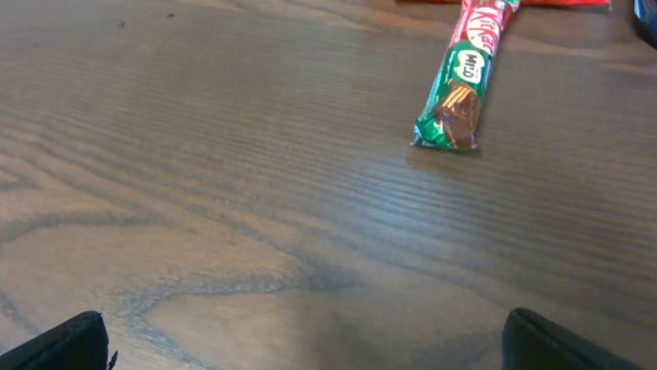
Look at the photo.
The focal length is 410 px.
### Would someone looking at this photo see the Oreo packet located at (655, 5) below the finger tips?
No.

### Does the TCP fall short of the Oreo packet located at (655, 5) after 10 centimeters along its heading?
Yes.

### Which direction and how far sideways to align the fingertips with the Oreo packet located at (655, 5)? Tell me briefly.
Looks like 21.6 centimeters right.

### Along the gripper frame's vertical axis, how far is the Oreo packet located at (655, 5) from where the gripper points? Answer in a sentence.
Move 7.3 centimeters up.

